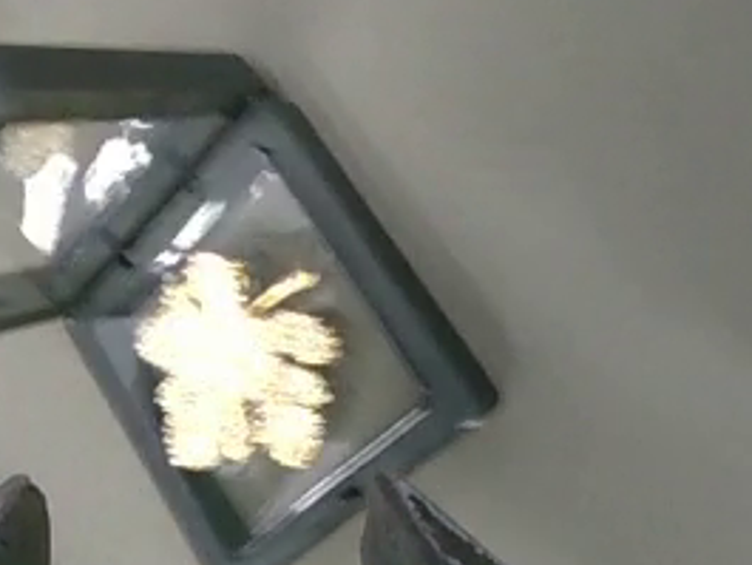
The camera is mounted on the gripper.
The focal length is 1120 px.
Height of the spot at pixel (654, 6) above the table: 0 mm
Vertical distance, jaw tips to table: 63 mm
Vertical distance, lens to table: 176 mm
